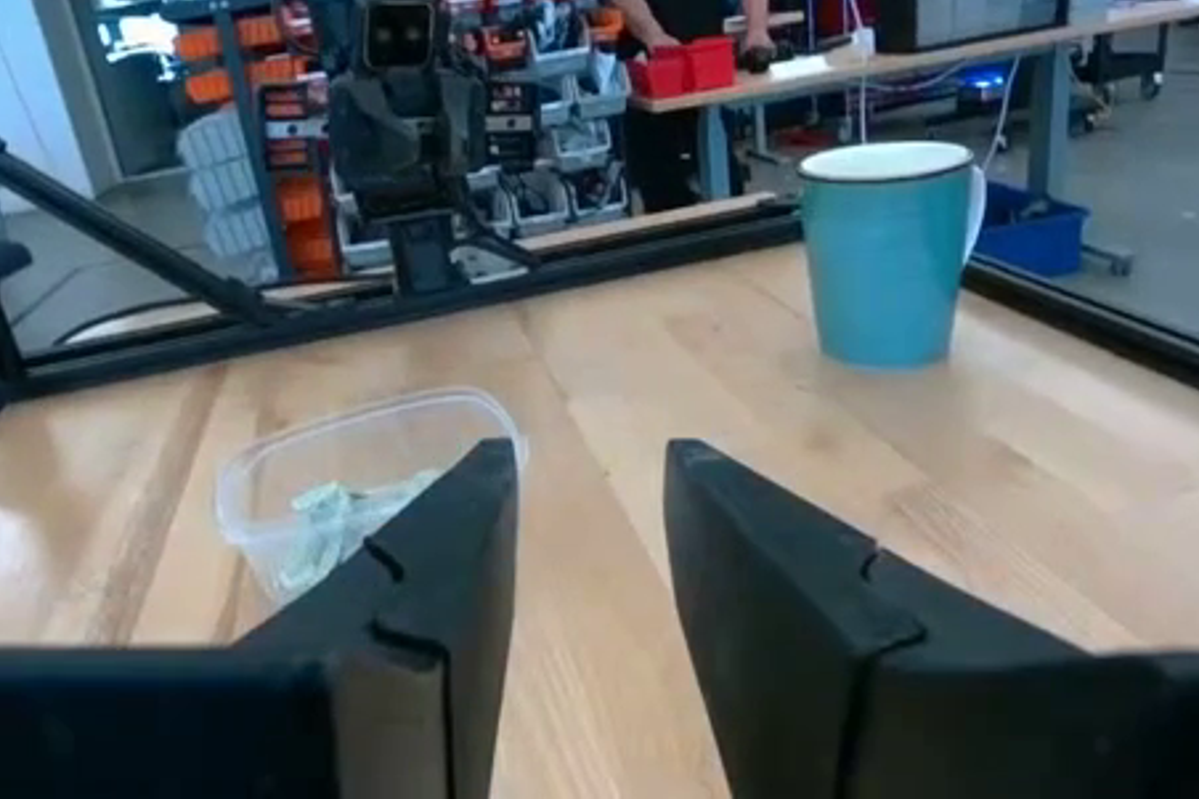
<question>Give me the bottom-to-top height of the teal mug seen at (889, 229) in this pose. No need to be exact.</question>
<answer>0.12 m</answer>
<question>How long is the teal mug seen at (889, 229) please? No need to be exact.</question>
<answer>0.13 m</answer>
